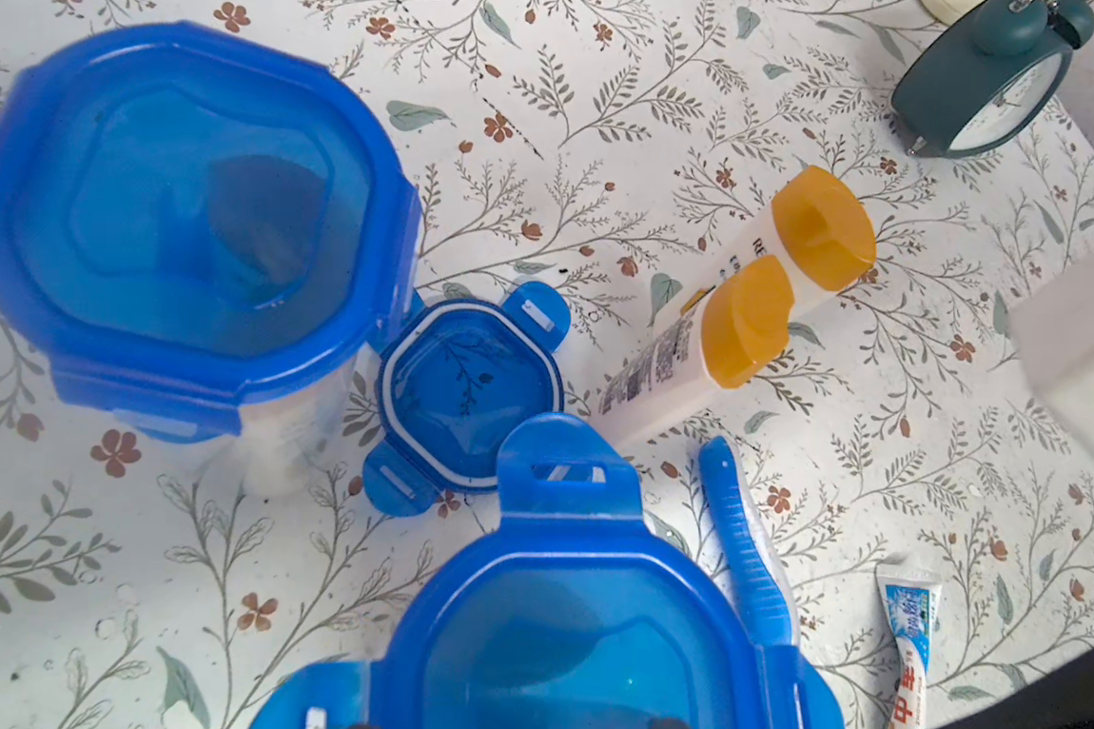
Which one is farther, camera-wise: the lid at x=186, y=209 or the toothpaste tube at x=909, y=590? The more distant is the toothpaste tube.
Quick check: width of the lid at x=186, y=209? It measures about 8.5 cm.
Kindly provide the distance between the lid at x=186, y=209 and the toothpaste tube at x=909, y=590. approx 34.1 cm
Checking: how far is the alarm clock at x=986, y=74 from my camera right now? The depth is 39.4 cm.
